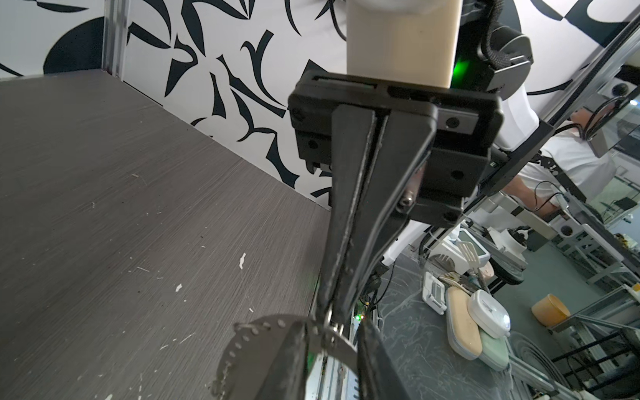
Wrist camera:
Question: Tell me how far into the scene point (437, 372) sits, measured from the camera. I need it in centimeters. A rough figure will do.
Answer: It's 52 centimeters away.

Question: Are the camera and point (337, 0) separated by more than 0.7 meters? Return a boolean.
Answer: False

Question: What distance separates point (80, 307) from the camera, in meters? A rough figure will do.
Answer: The camera is 0.34 meters from point (80, 307).

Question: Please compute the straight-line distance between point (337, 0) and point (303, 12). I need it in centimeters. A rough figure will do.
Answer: Straight line: 8 centimeters.

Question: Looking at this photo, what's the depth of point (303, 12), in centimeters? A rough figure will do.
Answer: About 58 centimeters from the camera.

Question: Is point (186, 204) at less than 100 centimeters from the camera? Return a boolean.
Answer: True

